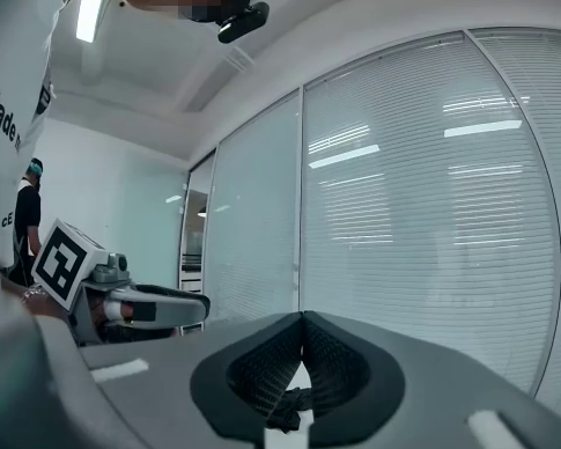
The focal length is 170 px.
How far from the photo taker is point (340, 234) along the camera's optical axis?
33.71 inches

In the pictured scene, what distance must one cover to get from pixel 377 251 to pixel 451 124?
2.272 feet

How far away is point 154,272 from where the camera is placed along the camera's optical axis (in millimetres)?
2459

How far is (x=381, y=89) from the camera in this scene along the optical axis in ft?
2.51

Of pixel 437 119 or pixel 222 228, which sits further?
pixel 222 228

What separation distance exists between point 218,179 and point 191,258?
156.3 centimetres

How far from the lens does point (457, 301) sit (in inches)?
16.83

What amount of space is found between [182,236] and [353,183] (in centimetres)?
272.1

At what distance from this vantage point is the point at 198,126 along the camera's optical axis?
9.347 ft

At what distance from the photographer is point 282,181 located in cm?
120.8

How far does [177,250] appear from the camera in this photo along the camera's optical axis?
2.67 m

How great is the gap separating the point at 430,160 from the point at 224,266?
1662 millimetres

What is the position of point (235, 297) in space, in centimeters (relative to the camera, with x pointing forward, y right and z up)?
(141.8, -39.4, -61.7)

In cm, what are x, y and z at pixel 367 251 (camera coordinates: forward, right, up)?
(74.0, 40.0, -12.7)

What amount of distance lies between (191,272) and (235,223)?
1.81 metres

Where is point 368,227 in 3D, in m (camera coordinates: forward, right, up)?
(0.751, 0.410, -0.012)

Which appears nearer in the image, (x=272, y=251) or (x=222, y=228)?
(x=272, y=251)

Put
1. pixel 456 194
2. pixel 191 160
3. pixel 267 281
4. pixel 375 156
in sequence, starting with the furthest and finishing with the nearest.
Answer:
pixel 191 160 → pixel 267 281 → pixel 375 156 → pixel 456 194

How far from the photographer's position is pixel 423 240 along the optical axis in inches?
22.11

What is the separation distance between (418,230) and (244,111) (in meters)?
1.99

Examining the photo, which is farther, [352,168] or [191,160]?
[191,160]

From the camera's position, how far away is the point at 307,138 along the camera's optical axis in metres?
1.10

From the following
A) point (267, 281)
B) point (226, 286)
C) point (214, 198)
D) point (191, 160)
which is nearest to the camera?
point (267, 281)
